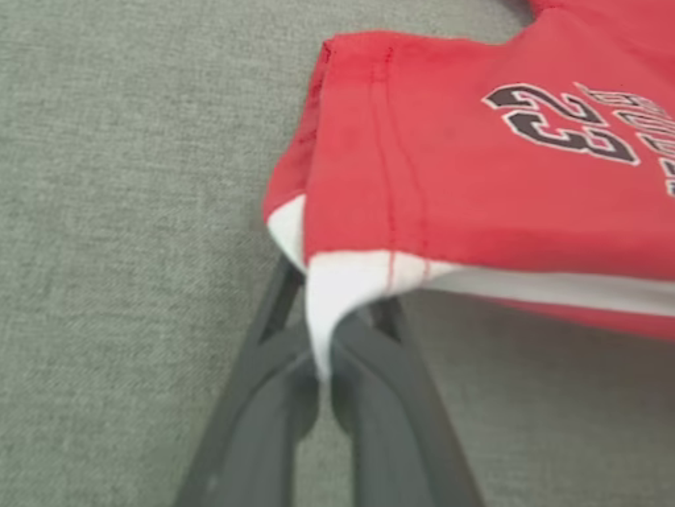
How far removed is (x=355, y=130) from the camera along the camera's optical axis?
146mm

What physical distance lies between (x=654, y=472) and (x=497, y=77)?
0.118 metres

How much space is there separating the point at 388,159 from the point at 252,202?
0.202 ft

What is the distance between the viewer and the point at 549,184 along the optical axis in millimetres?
139

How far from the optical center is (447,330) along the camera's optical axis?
0.177m

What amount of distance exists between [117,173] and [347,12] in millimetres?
116

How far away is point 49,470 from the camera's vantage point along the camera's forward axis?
0.136m

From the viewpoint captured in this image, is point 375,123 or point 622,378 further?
point 622,378

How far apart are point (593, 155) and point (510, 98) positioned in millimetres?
32

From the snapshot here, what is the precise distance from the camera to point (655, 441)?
176mm

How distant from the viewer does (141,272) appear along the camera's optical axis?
0.165 metres

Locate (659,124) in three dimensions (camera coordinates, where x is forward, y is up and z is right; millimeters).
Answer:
(190, 38, 95)

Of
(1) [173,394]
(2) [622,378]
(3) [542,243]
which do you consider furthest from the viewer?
(2) [622,378]

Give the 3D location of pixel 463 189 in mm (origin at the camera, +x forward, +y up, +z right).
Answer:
(130, 13, 25)

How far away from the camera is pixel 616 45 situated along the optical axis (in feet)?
0.817

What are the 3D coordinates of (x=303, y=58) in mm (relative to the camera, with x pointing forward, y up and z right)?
(221, 68, -12)

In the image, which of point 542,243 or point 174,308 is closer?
point 542,243

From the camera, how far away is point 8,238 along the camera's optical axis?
16.0 cm

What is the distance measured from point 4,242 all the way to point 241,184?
0.065 metres

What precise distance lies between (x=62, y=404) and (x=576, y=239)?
4.52 inches

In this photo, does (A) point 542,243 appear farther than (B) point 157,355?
No

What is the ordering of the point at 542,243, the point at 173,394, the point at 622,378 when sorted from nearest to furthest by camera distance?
the point at 542,243 < the point at 173,394 < the point at 622,378

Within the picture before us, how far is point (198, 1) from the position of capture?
0.227m
